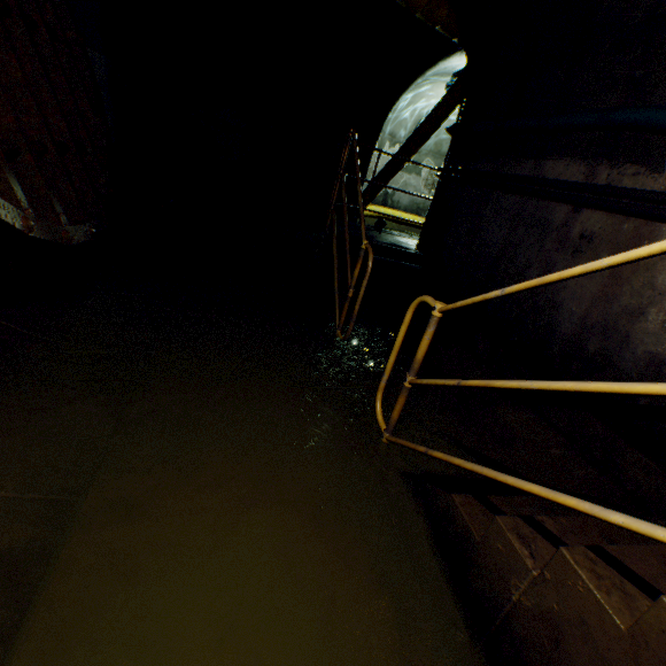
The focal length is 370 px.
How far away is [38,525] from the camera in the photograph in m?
1.53

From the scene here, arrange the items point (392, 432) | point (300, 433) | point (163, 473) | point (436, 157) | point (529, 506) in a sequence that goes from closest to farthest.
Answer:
1. point (529, 506)
2. point (163, 473)
3. point (392, 432)
4. point (300, 433)
5. point (436, 157)

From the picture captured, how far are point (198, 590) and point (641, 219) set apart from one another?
340 centimetres

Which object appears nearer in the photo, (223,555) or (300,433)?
(223,555)

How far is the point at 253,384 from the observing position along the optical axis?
306cm

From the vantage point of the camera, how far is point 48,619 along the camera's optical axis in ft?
4.52

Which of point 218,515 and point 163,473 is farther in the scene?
point 163,473

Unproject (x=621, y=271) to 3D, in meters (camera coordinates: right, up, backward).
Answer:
(2.03, 0.43, -2.60)

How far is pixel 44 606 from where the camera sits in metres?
1.41

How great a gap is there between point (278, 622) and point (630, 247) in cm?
309

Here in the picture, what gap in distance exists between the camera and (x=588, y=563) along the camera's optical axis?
124 cm

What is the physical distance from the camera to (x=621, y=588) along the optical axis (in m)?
1.19

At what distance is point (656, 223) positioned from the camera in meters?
2.42

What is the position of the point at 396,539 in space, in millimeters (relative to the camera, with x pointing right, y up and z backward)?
(358, -1168, -2101)

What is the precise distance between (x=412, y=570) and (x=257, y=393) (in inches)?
64.2

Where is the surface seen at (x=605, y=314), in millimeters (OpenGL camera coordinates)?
(1962, 137, -2668)

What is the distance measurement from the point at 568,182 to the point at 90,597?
4.03 meters

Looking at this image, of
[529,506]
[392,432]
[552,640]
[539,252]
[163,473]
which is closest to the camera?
[552,640]

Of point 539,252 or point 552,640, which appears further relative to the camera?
point 539,252

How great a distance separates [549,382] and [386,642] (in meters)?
1.32

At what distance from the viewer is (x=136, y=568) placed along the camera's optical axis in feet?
5.27

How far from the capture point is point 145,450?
217 cm

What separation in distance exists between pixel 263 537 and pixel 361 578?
0.53 metres
